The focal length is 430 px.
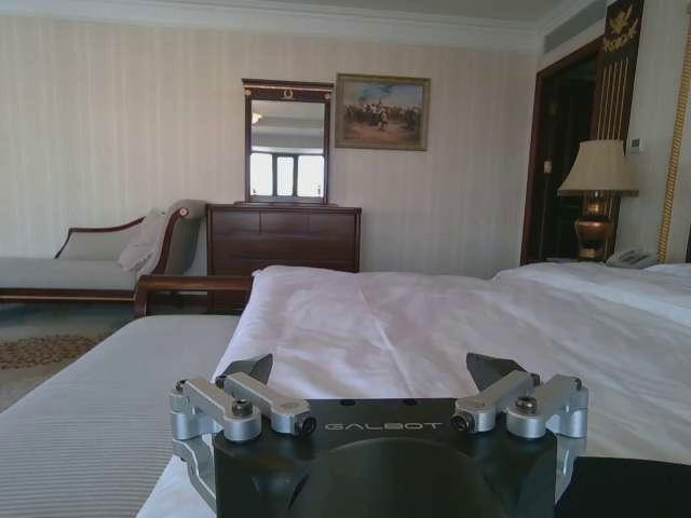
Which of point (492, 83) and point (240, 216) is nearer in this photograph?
point (240, 216)

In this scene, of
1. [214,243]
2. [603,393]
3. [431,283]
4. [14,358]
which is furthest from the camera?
[214,243]

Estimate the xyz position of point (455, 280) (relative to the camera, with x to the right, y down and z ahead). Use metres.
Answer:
(0.421, 0.059, 1.677)

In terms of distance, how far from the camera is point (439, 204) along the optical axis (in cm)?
377.5

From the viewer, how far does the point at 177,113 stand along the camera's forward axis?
3.45 metres

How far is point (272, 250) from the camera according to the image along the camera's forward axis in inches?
125.31

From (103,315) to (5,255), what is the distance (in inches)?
43.88

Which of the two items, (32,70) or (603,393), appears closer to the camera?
(603,393)

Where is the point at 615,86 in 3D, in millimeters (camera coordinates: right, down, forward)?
(1717, -1143, 2710)

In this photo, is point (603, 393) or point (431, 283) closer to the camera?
point (603, 393)

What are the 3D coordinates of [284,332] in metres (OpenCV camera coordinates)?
(-0.135, 0.144, 0.907)

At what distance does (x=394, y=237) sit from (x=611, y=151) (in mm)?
1788

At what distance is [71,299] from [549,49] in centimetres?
411.3

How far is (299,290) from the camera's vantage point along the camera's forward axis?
132.7 centimetres

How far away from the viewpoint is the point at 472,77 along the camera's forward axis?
3.65 meters

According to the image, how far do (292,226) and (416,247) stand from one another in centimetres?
120.6

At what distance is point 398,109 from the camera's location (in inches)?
142.43

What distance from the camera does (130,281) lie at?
9.548 ft

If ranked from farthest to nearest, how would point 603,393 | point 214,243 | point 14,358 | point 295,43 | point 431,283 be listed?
point 295,43 > point 214,243 > point 14,358 > point 431,283 > point 603,393

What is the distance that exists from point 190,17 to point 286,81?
897mm

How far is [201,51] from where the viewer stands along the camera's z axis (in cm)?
339.9

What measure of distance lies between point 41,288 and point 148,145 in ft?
4.49

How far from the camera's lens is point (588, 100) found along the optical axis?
343.2cm
